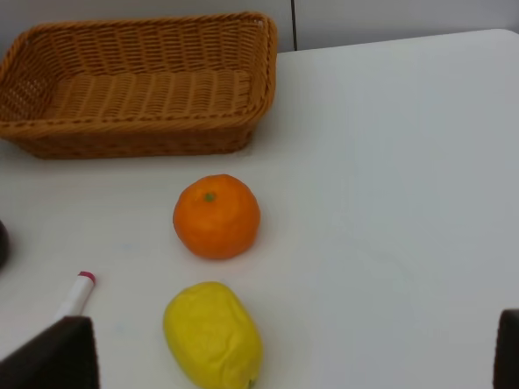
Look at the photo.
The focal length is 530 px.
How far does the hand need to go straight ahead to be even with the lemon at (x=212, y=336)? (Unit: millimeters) 189
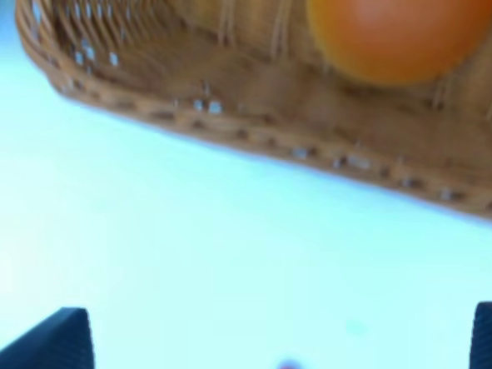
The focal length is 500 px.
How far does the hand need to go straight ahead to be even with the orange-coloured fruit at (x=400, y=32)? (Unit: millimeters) 106
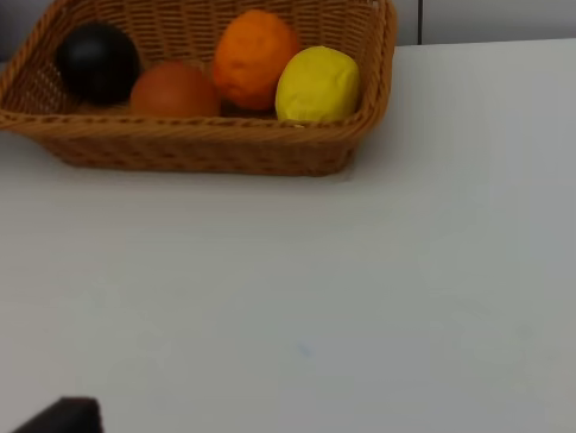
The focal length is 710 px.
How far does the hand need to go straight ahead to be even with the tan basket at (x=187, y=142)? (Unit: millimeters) 398
